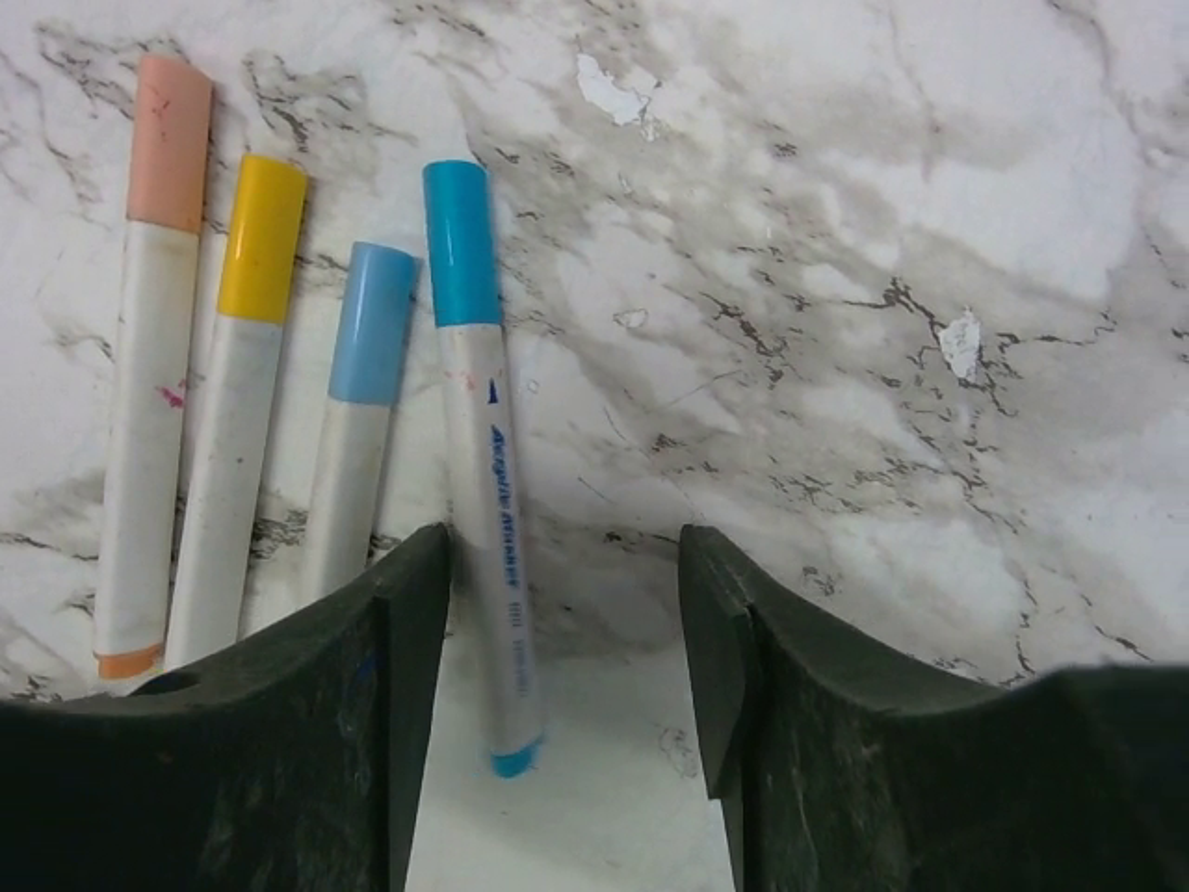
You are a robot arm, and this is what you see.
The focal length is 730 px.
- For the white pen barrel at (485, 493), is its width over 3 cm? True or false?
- false
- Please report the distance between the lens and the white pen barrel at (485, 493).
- 14.6 cm
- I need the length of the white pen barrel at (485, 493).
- 8.7 cm
